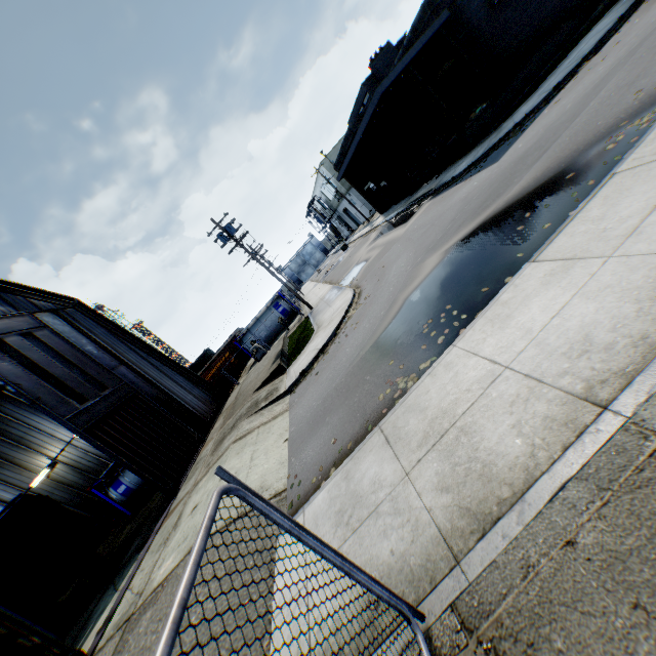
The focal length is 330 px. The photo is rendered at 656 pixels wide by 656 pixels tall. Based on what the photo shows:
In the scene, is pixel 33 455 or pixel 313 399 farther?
pixel 33 455

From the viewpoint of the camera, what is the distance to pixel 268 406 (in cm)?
1316

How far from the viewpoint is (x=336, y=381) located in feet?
31.5

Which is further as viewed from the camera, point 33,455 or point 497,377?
point 33,455

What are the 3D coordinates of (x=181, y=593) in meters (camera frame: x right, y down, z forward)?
(-0.66, 1.21, 1.49)

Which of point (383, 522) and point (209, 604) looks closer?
point (383, 522)

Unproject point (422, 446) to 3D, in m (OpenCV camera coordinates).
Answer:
(1.26, 1.57, 4.34)

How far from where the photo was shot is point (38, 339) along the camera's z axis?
1493cm

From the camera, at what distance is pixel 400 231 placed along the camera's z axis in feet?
64.2

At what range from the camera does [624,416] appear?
2.66 m

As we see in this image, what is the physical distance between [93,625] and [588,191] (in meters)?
16.0

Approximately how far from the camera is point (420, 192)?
2298cm

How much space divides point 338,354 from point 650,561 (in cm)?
963

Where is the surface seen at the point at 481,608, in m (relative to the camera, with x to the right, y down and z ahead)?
(1.18, 2.16, 2.53)

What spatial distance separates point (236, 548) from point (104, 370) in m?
13.8

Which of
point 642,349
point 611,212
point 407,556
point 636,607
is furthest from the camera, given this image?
point 611,212

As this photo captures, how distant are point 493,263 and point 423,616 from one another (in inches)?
244

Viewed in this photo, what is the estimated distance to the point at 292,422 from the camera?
1020 cm

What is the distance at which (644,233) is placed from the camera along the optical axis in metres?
3.87

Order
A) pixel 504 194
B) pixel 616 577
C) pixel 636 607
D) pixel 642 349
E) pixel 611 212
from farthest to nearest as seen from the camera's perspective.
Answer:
pixel 504 194 > pixel 611 212 > pixel 642 349 > pixel 616 577 > pixel 636 607

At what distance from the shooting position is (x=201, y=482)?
11172mm

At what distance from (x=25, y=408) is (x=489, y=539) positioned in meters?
27.1

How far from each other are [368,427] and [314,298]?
24.7 metres
